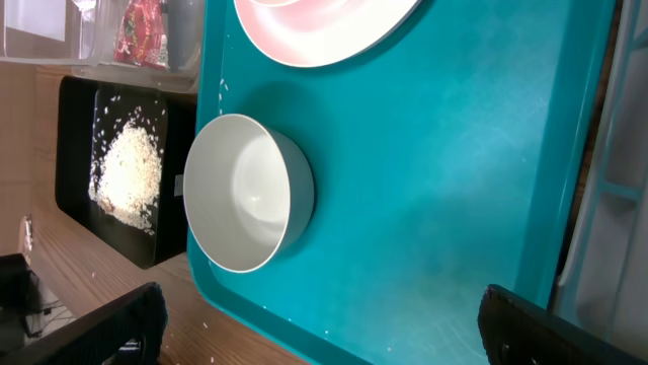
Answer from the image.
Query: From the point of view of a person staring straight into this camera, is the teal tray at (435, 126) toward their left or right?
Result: left
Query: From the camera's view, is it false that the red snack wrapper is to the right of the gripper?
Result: yes
